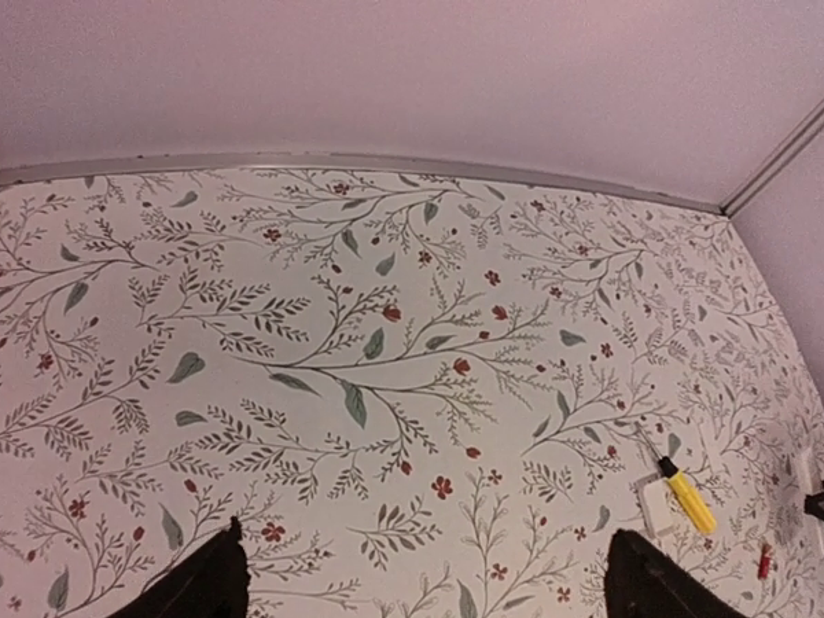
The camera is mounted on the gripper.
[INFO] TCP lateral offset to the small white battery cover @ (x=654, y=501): right: 215mm
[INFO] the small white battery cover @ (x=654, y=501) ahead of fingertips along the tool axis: 214mm
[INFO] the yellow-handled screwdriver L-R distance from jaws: right: 255mm
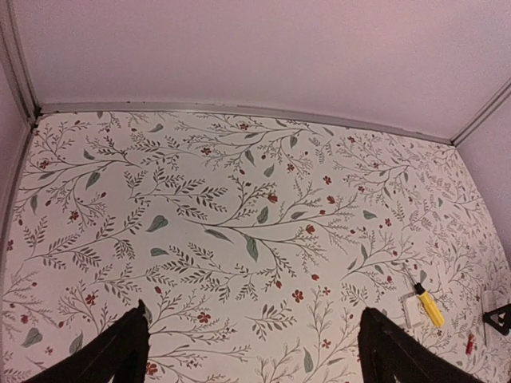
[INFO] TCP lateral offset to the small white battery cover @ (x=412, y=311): right: 265mm
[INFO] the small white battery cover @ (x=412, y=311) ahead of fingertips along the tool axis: 183mm
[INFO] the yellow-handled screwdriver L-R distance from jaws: right: 305mm
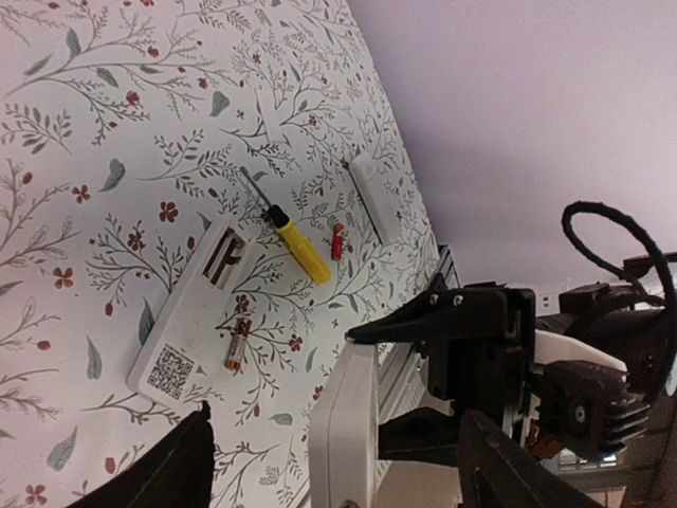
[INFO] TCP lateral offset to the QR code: left: 104mm
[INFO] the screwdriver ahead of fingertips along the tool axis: 249mm
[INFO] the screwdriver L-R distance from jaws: left: 33mm
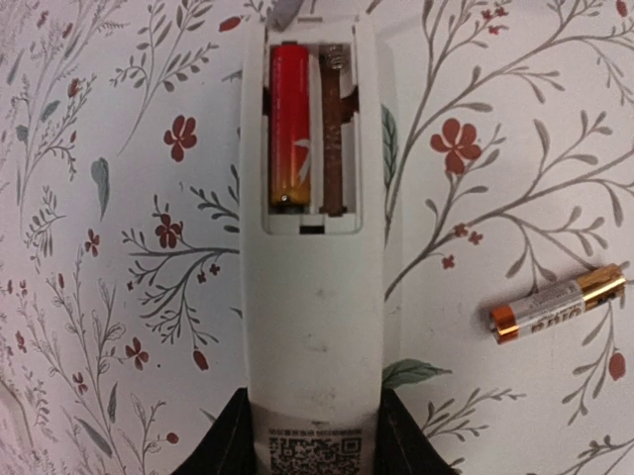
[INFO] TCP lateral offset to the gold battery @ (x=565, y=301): right: 67mm
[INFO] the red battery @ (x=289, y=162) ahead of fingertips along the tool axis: 17mm
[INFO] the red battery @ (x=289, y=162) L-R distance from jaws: left: 6mm
